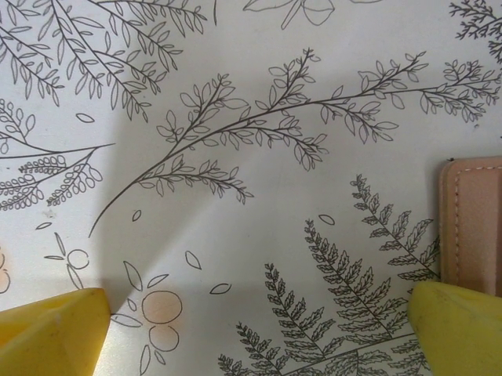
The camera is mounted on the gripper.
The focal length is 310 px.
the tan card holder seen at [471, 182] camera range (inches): 3.5
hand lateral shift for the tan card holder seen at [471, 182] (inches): 2.4 right
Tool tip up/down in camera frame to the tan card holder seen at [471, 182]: up
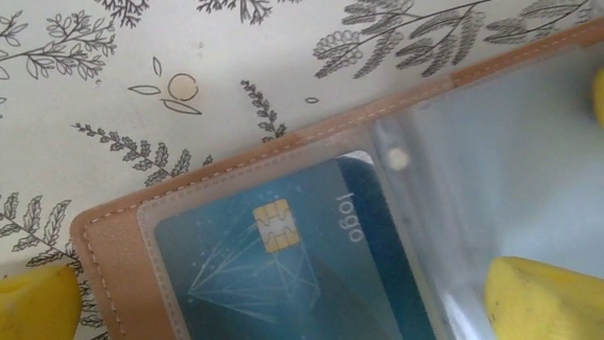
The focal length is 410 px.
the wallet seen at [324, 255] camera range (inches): 4.1
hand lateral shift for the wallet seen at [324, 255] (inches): 0.4 right
